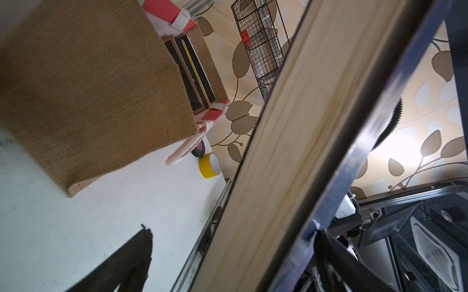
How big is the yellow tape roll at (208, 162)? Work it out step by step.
Real size ≈ 8.3 cm
Opposite edges: (200, 169), (219, 162)
Apparent size = √((219 - 200)² + (169 - 162)²) = 20 px
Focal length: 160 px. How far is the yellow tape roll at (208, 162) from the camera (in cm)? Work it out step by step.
Distance from the camera = focal length · real size / apparent size = 160 · 8.3 / 20 = 66.4 cm
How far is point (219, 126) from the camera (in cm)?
80.7
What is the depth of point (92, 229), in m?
0.270
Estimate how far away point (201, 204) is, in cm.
56.1
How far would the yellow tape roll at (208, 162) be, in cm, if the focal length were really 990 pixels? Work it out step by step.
Distance from the camera = focal length · real size / apparent size = 990 · 8.3 / 20 = 410.9 cm
